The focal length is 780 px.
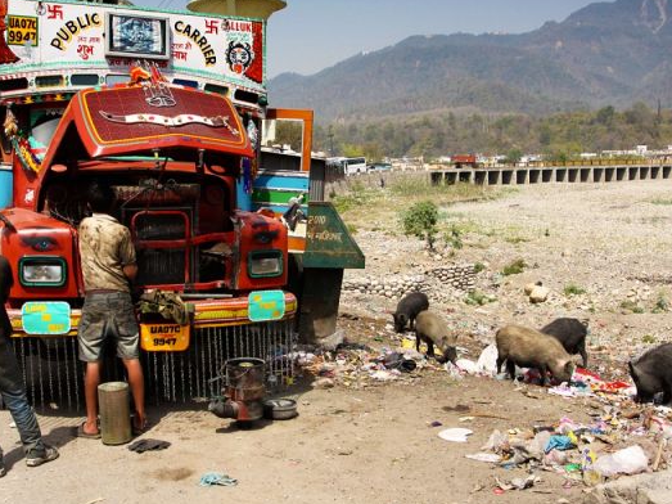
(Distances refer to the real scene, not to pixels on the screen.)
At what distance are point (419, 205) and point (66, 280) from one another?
21617 millimetres

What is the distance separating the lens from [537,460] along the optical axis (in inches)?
219

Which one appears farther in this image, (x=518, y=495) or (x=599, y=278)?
(x=599, y=278)

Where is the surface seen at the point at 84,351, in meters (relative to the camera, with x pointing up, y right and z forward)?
(-0.77, -1.94, 5.87)

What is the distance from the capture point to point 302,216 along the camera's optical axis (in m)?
8.51

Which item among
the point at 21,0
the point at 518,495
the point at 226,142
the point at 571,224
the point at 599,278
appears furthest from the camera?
the point at 571,224

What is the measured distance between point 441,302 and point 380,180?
55322 mm

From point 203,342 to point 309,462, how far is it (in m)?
1.95

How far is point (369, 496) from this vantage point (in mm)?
5057

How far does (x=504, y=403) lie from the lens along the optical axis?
7.28m

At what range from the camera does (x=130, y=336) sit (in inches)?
235

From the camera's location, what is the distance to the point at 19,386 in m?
5.37

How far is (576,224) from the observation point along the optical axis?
126 ft

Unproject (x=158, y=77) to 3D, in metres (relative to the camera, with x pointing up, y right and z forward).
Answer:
(1.58, -1.60, 6.92)

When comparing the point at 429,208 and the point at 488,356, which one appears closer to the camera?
the point at 488,356

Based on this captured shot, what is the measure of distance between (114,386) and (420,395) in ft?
9.82

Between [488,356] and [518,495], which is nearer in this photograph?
[518,495]

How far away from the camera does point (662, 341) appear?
1414 cm

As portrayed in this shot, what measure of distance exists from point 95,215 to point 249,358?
5.72 feet

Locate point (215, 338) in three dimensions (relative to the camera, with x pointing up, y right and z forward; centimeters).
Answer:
(-78, -109, 697)

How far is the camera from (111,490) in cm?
508

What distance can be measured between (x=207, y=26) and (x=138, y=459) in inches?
190

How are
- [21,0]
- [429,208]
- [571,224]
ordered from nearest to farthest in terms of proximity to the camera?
[21,0]
[429,208]
[571,224]
